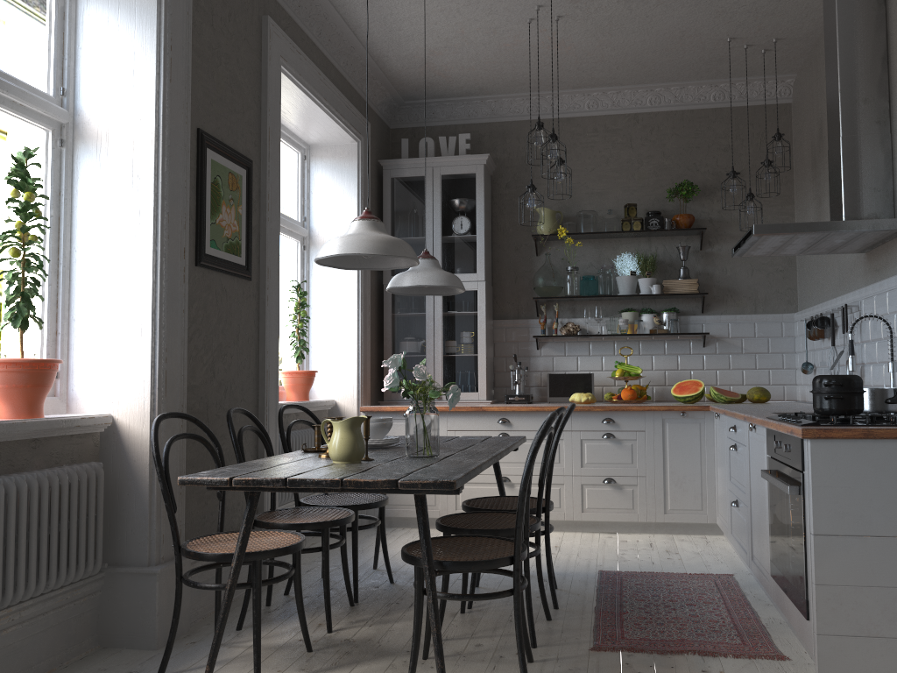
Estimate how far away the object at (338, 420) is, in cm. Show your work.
Opposite edges: (337, 416), (336, 461)
Actual size ≈ 17.3 cm
Size in the image = √((337 - 336)² + (461 - 416)²) = 45 px
Focal length ≈ 780 px
Distance = focal length × actual size / size in the image = 780 × 17.3 / 45 = 299.9 cm
